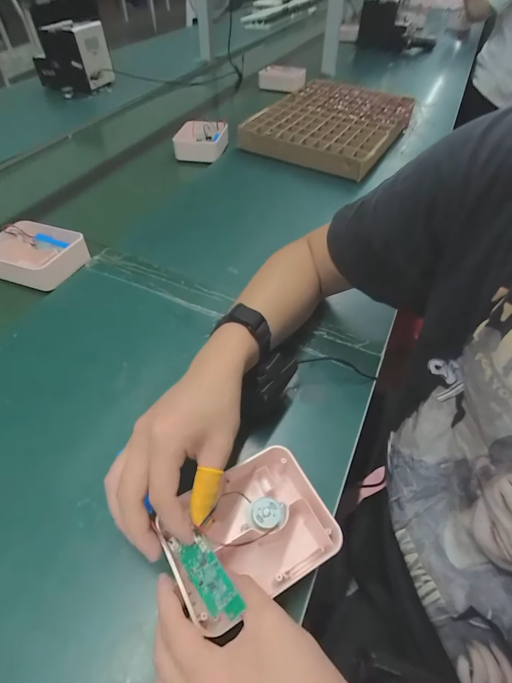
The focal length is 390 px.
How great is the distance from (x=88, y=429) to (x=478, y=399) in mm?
406

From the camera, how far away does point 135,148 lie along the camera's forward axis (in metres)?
0.835

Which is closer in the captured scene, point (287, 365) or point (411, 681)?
point (411, 681)

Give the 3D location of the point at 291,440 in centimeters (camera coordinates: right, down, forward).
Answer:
(4.0, 11.0, 43.2)

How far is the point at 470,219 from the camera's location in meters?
0.291

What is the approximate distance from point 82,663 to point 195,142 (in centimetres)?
87.1

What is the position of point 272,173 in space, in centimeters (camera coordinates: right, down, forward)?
(3.4, -35.5, 81.7)

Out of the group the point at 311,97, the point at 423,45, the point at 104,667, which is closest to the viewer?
the point at 104,667

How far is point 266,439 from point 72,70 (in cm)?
117.0

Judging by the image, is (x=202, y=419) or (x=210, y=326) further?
(x=210, y=326)

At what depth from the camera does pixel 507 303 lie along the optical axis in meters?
0.279

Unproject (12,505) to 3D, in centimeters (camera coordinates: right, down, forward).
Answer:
(-26.2, 17.6, 41.7)

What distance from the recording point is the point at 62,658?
17.02 inches

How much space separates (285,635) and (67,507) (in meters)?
0.305

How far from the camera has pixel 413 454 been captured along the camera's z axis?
1.356 ft

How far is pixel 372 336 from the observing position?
0.561 metres

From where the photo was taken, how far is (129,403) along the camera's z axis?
0.459 meters

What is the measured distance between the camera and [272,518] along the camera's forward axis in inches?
12.47

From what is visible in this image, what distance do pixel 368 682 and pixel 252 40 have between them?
6.299ft

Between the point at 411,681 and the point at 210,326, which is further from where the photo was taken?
the point at 210,326

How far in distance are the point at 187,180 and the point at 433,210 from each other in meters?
0.600

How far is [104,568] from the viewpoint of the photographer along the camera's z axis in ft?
1.561

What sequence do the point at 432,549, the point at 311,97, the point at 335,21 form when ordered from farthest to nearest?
the point at 335,21 > the point at 311,97 > the point at 432,549
